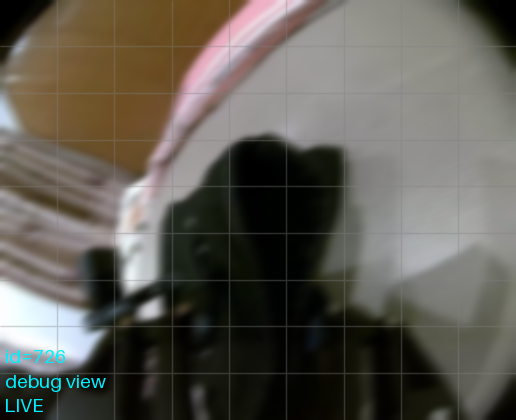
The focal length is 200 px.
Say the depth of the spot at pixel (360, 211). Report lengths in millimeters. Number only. 104
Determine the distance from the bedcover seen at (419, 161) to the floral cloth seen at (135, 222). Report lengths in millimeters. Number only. 939
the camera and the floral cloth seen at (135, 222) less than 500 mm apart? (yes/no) no
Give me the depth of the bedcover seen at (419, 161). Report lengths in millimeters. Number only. 78
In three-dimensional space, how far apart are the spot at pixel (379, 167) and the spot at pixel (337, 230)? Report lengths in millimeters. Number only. 47
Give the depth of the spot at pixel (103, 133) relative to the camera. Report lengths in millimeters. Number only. 734
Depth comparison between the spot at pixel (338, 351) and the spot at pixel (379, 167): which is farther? spot at pixel (379, 167)
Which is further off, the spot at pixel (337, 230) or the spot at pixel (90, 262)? spot at pixel (90, 262)
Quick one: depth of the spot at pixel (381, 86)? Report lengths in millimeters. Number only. 104
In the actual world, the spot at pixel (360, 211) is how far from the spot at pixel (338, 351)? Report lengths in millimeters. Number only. 79
